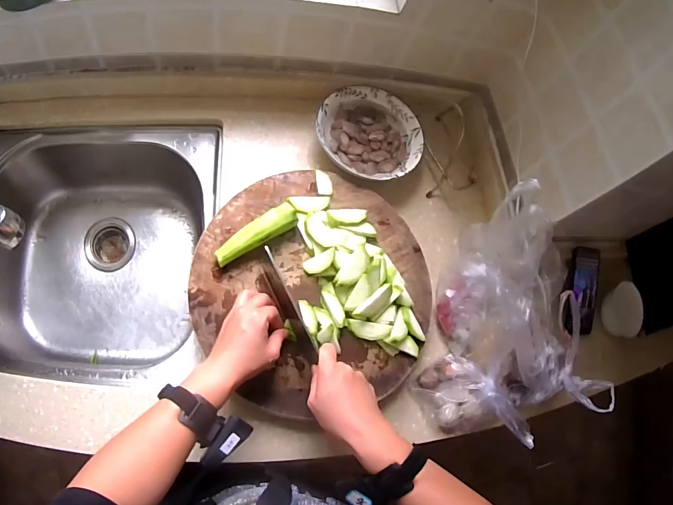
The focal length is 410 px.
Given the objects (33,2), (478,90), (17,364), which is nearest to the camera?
(33,2)

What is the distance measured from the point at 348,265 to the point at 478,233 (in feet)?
0.601

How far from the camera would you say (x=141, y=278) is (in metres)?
0.743

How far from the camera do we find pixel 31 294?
659mm

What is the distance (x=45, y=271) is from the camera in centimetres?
68.2

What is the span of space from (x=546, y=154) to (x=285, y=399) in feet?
1.722

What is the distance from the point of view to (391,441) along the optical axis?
398mm

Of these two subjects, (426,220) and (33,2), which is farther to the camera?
(426,220)

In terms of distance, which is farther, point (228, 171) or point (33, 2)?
point (228, 171)

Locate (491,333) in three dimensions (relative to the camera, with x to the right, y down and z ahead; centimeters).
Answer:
(23.0, 12.3, 57.3)

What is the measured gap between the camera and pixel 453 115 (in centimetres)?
70.3

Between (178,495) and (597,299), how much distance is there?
79.4 centimetres

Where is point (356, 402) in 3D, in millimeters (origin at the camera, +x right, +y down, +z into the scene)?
(22, 162, 424)

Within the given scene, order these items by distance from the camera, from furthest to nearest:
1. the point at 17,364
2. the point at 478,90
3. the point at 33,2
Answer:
the point at 478,90 → the point at 17,364 → the point at 33,2

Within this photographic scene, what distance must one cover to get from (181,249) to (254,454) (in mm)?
436

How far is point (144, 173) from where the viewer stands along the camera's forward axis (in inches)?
30.74

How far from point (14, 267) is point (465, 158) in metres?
0.903

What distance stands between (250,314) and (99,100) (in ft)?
1.528

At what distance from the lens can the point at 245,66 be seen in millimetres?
609

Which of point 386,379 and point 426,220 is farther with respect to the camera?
point 426,220

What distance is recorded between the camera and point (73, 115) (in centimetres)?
58.6

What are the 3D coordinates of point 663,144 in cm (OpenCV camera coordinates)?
(38.9, -11.6, 36.1)

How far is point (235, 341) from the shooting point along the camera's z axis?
1.451 ft
